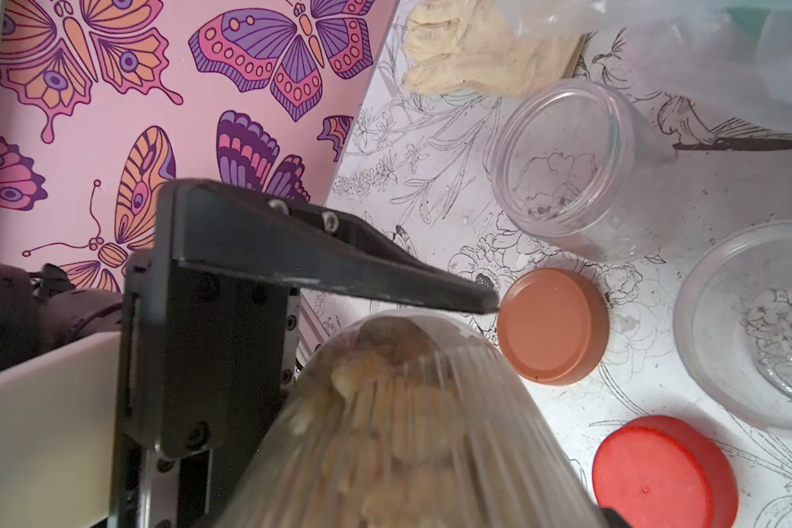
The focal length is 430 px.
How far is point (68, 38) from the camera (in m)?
0.468
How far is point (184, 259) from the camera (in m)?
0.106
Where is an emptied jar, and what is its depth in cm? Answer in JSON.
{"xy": [583, 185], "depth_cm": 22.2}
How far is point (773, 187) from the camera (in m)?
0.240
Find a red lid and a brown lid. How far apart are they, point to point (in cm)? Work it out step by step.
Red lid: at (663, 474), depth: about 23.8 cm
Brown lid: at (553, 325), depth: about 31.2 cm
Gap across the image: about 8.1 cm
Depth gap = 31.2 - 23.8 = 7.4 cm
Distance = sqrt(gap across the image^2 + depth gap^2) = sqrt(8.1^2 + 7.4^2) = 11.0 cm
